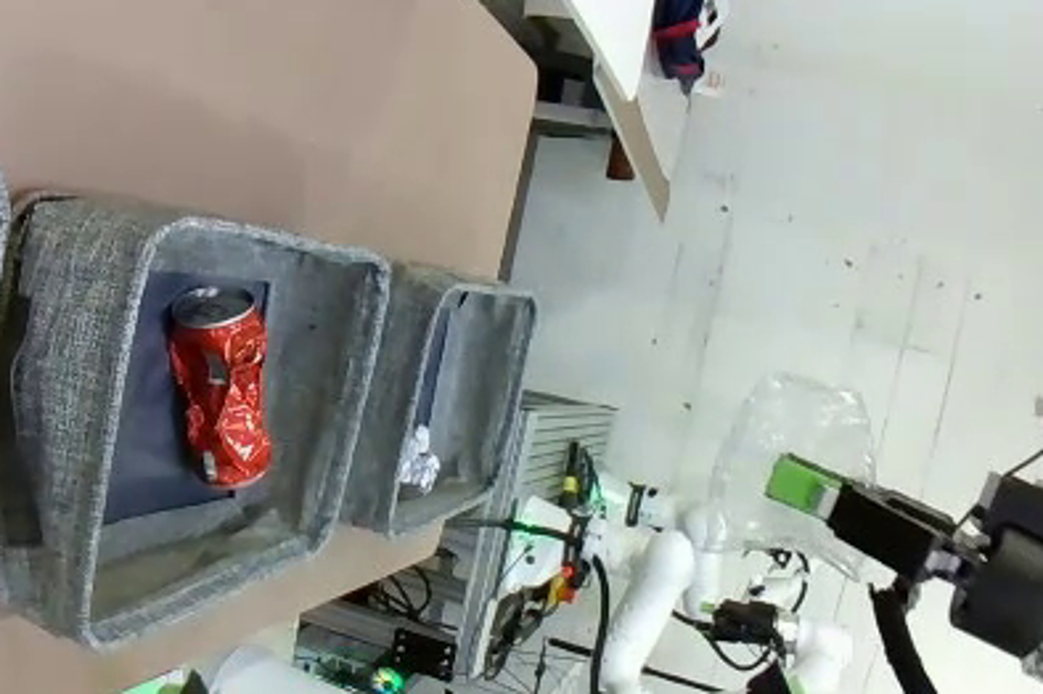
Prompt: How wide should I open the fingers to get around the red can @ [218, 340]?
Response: 5.2 centimeters

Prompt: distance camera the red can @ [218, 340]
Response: 55.4 centimeters

